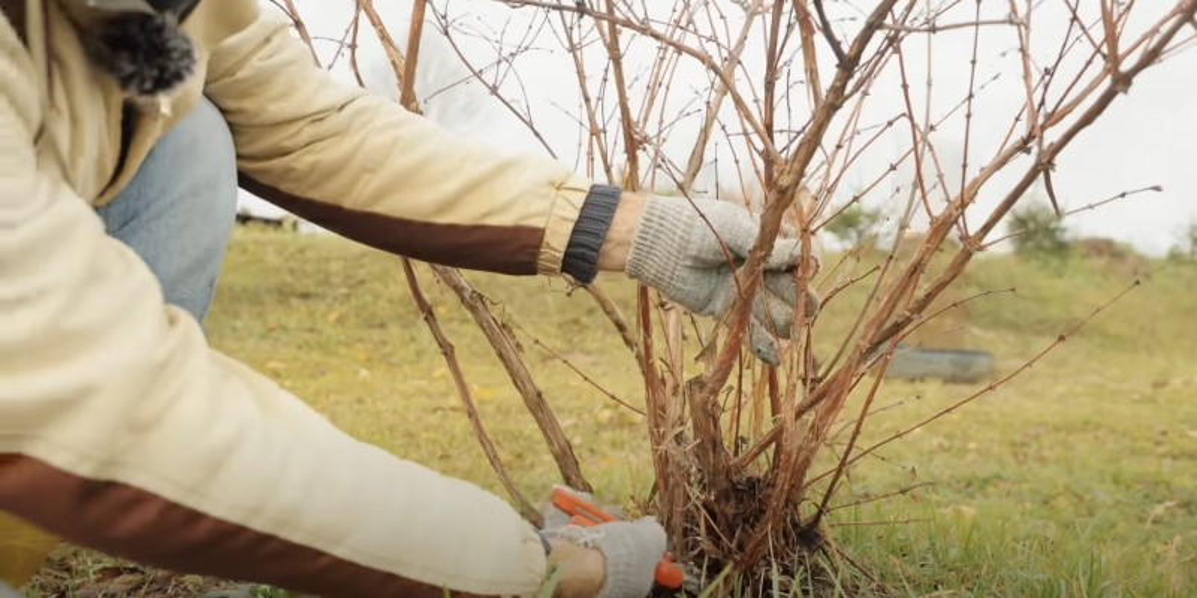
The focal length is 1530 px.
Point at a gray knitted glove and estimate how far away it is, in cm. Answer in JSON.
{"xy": [708, 269], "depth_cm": 140.2}
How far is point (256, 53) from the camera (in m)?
1.39
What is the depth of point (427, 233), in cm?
141.6
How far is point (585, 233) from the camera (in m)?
1.40
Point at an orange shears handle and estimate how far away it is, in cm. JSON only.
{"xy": [602, 516], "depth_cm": 144.5}
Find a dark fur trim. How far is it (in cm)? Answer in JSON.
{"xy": [142, 53], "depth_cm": 112.3}
